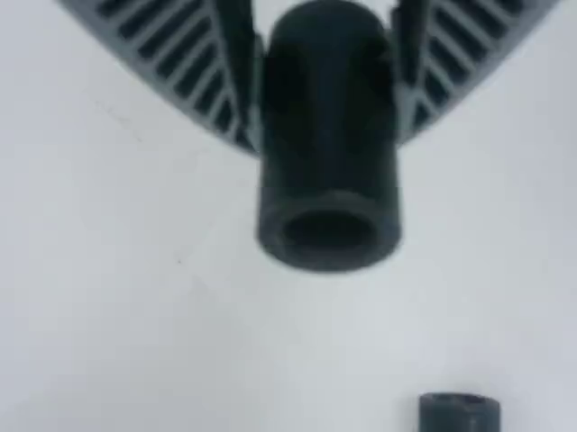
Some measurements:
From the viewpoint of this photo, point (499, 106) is 27.8 cm away.
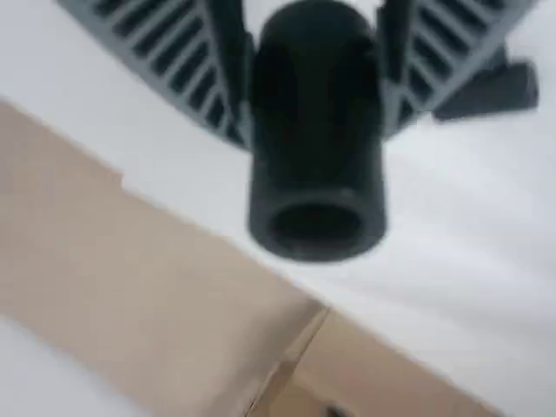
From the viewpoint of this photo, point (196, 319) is 28.8 cm away.
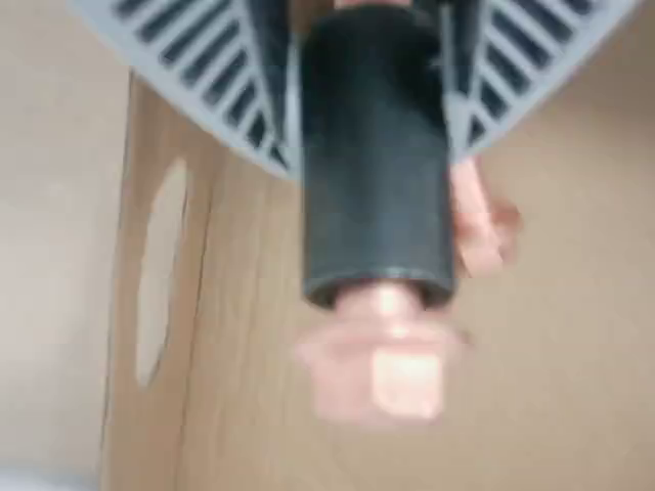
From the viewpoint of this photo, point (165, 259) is 24.3 cm away.
